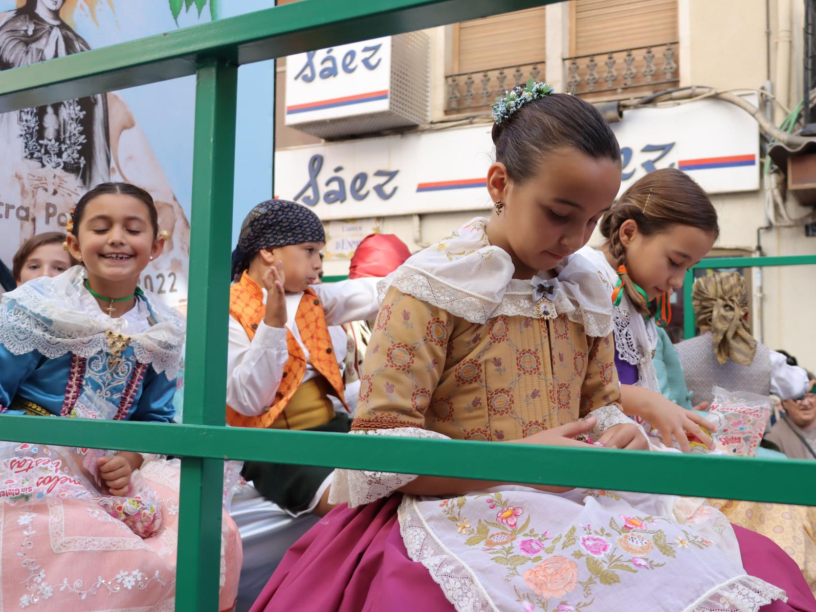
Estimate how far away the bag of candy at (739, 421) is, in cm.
200.6
